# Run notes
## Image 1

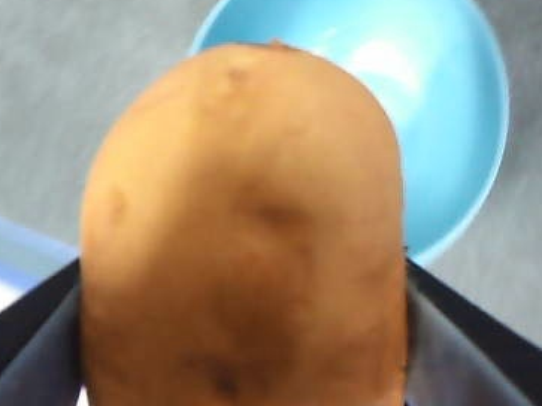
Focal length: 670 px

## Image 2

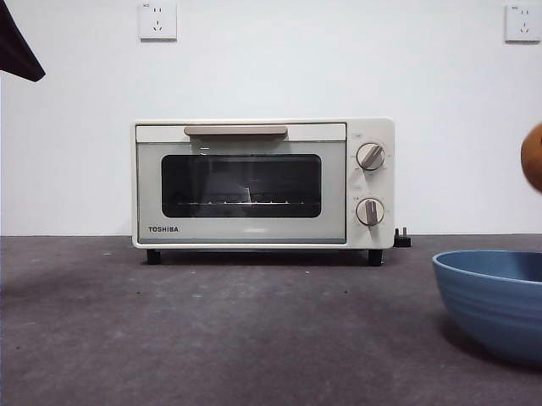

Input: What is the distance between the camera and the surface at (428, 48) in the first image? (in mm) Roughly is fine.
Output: 257
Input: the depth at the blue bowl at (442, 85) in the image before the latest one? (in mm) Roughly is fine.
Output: 257
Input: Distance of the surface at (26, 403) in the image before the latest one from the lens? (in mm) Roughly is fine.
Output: 98
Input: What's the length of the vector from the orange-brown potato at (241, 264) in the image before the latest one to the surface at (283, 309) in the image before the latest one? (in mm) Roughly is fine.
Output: 8
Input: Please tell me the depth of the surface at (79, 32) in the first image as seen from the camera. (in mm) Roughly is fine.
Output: 343
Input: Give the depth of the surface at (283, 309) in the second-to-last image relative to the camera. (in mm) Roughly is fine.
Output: 93
